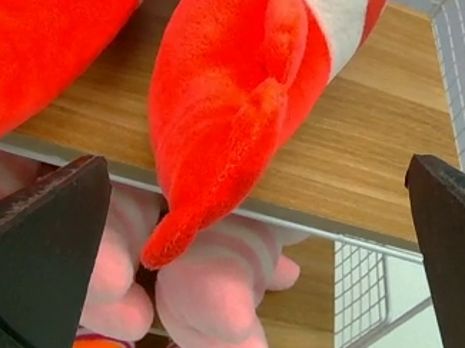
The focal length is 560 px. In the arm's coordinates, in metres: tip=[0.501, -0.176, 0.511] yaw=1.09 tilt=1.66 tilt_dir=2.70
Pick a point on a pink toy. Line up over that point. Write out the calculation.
Pink toy: pixel (211, 290)
Where the gripper would land: (243, 189)
Offset right in the image ≈ 0.031 m (as if seen from straight overhead; perspective puts the point's pixel left of the landing spot)
Offset up in the image ≈ 0.041 m (as if seen from straight overhead; perspective puts the point's pixel below the landing spot)
Image right, in the arm's axes = (cos(yaw), sin(yaw)) = (cos(1.09), sin(1.09)) = (0.462, 0.887)
Image up, in the arm's axes = (-sin(yaw), cos(yaw)) = (-0.887, 0.462)
Move = offset right · image right + offset up · image up = 0.031 · (0.462, 0.887) + 0.041 · (-0.887, 0.462) = (-0.022, 0.046) m
Target = tip + move = (0.501, -0.176) + (-0.022, 0.046) = (0.479, -0.130) m
Distance to move = √((-0.022)² + 0.046²) = 0.051 m
Already lined up (within 0.02 m)? 0.051 ≥ 0.02, so no
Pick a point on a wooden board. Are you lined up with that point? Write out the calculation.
Wooden board: pixel (335, 181)
Where the gripper would land: (243, 189)
Offset right in the image ≈ 0.067 m
Offset up in the image ≈ 0.068 m
Image right, in the arm's axes = (cos(yaw), sin(yaw)) = (cos(1.09), sin(1.09)) = (0.462, 0.887)
Image up, in the arm's axes = (-sin(yaw), cos(yaw)) = (-0.887, 0.462)
Move = offset right · image right + offset up · image up = 0.067 · (0.462, 0.887) + 0.068 · (-0.887, 0.462) = (-0.029, 0.091) m
Target = tip + move = (0.501, -0.176) + (-0.029, 0.091) = (0.472, -0.085) m
Distance to move = √((-0.029)² + 0.091²) = 0.096 m
Lined up (within 0.02 m)? 0.096 ≥ 0.02, so no
